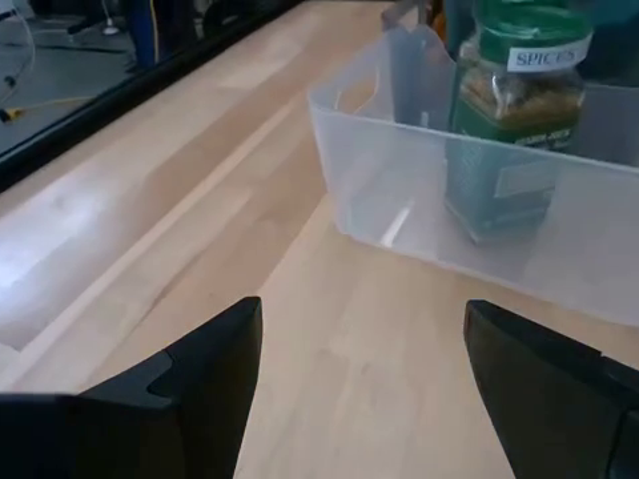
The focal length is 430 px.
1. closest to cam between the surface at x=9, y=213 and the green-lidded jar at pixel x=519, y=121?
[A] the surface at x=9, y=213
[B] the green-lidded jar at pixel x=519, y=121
B
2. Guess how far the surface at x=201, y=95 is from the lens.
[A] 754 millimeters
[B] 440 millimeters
B
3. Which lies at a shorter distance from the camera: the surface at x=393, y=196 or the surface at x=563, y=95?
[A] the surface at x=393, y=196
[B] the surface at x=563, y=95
B
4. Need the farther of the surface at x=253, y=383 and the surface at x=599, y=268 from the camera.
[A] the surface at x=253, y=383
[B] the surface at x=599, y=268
B
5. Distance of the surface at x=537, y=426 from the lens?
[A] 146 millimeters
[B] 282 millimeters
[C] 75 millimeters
C
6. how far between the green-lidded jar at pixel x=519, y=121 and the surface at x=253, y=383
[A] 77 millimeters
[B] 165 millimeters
B
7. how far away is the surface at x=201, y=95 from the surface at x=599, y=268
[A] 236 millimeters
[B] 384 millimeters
B
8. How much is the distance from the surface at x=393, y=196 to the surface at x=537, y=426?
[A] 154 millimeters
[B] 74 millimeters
A
